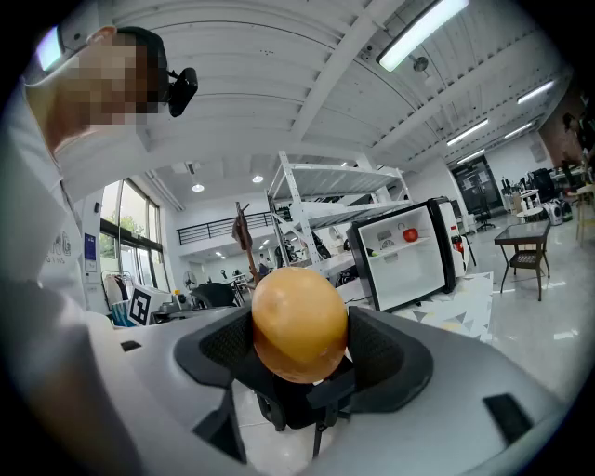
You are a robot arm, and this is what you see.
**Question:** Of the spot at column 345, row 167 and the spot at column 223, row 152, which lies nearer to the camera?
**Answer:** The spot at column 345, row 167

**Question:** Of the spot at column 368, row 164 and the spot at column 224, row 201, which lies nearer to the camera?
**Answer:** The spot at column 368, row 164

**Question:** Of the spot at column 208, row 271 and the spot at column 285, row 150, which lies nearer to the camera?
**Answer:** The spot at column 285, row 150

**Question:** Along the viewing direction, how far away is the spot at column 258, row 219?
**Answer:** 6.26 m

